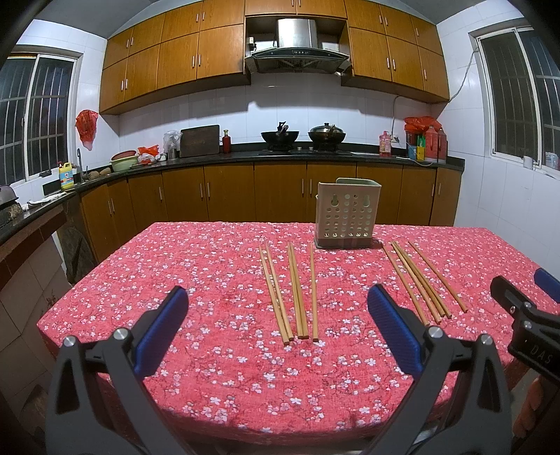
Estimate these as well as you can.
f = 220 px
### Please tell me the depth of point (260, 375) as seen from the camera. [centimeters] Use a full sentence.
The distance between the lens and point (260, 375) is 19.4 centimeters.

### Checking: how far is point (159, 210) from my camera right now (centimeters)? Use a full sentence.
Along the camera's viewing axis, point (159, 210) is 164.4 centimeters out.

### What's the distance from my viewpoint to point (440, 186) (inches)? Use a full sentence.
The estimated depth of point (440, 186) from the camera is 60.0 inches.

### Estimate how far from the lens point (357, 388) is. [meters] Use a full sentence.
Point (357, 388) lies at roughly 0.170 meters from the camera.

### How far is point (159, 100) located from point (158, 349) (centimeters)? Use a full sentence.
The actual distance between point (159, 100) and point (158, 349) is close to 253.1 centimeters.

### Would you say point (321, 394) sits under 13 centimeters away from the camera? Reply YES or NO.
NO

